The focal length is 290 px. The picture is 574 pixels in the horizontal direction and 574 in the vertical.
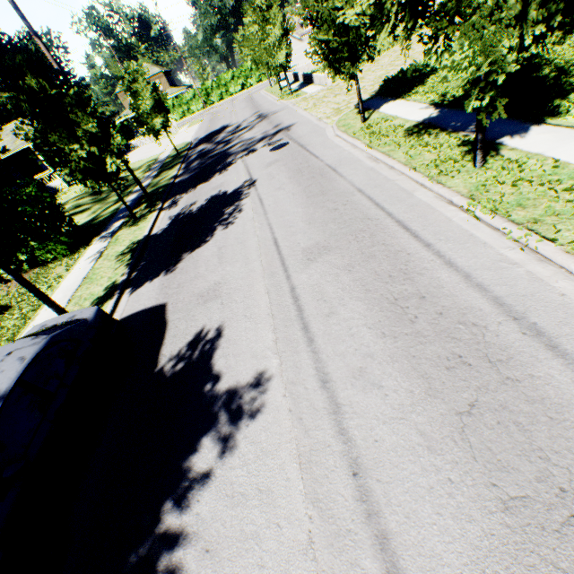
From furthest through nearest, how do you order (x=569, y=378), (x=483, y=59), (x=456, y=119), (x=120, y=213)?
(x=120, y=213) > (x=456, y=119) > (x=483, y=59) > (x=569, y=378)

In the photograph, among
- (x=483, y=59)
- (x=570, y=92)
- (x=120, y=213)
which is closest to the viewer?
(x=483, y=59)

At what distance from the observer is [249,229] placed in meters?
8.70

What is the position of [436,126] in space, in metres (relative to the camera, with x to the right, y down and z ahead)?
(4.78, -5.12, 9.19)

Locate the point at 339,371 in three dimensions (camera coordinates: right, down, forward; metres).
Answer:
(0.76, 1.23, 4.16)

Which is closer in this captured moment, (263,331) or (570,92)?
(263,331)

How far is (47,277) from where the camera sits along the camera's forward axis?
12.0 meters

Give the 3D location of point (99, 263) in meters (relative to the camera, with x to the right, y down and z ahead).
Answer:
(-7.15, -0.90, 10.92)

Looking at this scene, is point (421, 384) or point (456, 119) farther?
point (456, 119)

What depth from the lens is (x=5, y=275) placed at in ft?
42.2

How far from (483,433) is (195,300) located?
587 cm

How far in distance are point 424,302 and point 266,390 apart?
2815 mm

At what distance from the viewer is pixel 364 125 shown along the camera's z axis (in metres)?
11.7

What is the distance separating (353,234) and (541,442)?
15.6 feet

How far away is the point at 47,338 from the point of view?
15.6 ft

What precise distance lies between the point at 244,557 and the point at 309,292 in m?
3.89

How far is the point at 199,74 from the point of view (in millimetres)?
78875

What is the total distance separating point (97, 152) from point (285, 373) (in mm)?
11653

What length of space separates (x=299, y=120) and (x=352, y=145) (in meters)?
8.06

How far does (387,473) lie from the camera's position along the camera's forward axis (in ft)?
10.1

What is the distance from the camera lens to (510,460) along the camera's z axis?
2.81 m

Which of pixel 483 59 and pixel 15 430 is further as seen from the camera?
pixel 483 59

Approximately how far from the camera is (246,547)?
3.04 metres
